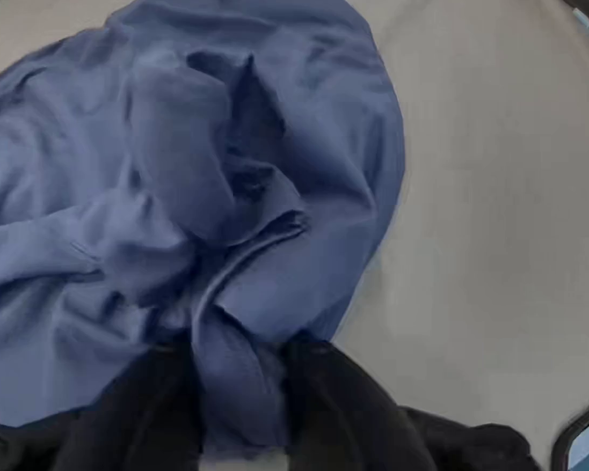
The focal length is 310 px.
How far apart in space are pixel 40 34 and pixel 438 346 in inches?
19.41

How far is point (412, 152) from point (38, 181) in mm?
201

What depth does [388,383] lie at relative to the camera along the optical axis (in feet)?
0.343

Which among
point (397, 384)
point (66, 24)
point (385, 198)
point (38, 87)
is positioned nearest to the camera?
point (397, 384)

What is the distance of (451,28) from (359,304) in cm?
22.7

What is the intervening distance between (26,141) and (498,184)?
0.280 metres

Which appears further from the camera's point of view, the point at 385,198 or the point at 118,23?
the point at 118,23

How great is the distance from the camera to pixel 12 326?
0.099 m

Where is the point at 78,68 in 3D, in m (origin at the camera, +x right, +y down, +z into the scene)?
(-0.152, -0.120, 0.158)

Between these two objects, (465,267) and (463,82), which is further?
(463,82)

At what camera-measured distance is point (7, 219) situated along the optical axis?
0.119 m

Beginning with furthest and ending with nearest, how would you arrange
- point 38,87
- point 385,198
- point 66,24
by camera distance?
point 66,24 > point 38,87 > point 385,198

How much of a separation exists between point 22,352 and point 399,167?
200 millimetres

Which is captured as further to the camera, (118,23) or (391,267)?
(118,23)

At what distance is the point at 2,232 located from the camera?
111 mm

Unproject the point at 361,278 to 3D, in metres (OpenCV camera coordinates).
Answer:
(0.026, 0.017, 0.119)

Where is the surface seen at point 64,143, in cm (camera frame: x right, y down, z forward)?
(-13.2, -5.2, 13.6)

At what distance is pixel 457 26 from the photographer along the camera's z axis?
0.191 meters

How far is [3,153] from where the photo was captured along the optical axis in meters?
0.136

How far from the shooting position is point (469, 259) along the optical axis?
0.398 feet

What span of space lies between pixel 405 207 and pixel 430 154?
0.035m

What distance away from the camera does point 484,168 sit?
0.454 feet

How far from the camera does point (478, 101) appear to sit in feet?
0.513
